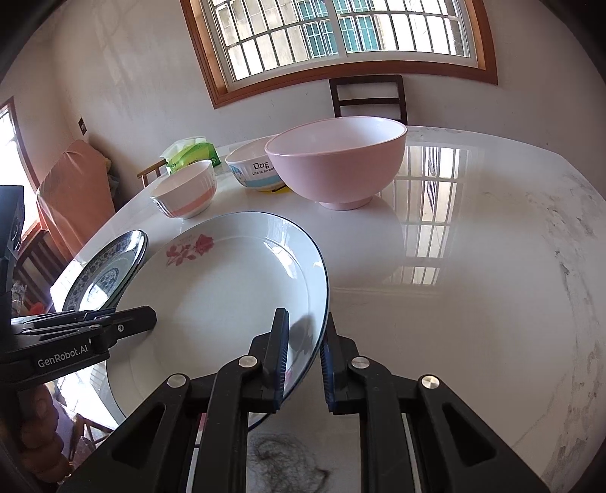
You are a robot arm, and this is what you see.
[request] camera to point (120, 271) distance pls
[reply] 25.5cm.
[request] Which is further off, point (113, 299) or point (113, 246)?
[reply] Point (113, 246).
[request] What's the camera's distance to point (175, 323)?
[reply] 15.0cm.
[request] Tell me the distance from the viewpoint to point (279, 389).
[reply] 6.8cm.
